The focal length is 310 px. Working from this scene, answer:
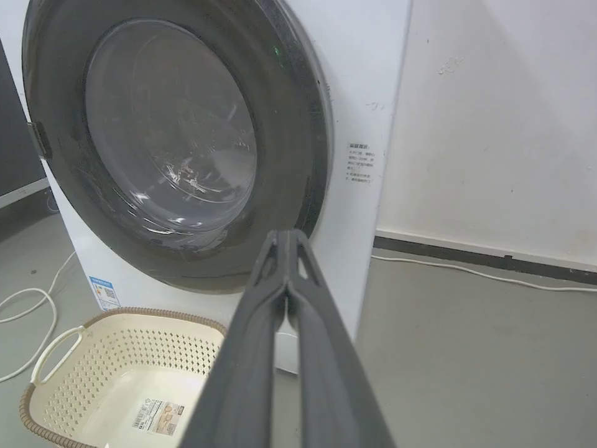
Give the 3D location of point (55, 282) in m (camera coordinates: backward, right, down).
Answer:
(-0.850, -0.728, 0.175)

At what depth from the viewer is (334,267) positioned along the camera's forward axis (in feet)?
1.46

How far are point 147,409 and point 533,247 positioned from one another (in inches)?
40.93

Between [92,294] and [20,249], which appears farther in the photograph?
[20,249]

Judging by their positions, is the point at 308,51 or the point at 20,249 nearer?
the point at 308,51

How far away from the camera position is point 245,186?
0.46 meters

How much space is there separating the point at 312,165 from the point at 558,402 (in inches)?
27.36

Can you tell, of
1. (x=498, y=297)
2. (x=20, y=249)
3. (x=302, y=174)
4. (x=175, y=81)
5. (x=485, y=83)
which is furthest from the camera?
(x=20, y=249)

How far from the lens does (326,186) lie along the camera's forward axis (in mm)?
334

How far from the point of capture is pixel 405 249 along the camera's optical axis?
994mm

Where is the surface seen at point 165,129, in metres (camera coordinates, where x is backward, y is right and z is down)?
(-0.463, -0.209, -0.149)

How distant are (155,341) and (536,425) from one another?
29.01 inches

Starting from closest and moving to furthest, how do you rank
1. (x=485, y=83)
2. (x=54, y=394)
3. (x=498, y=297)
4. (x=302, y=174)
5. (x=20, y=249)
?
(x=302, y=174)
(x=54, y=394)
(x=485, y=83)
(x=498, y=297)
(x=20, y=249)

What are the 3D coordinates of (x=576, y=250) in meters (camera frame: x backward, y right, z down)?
(-0.851, 0.761, 0.073)

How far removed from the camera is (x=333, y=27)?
1.000ft

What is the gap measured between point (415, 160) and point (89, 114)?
2.518 feet

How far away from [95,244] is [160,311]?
7.92 inches

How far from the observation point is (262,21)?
28.7 cm

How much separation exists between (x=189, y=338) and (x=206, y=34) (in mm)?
513

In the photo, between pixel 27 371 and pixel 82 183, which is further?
pixel 27 371

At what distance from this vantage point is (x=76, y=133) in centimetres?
45.7

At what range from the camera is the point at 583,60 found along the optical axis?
65.9 centimetres

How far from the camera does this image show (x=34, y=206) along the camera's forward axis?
4.032 ft
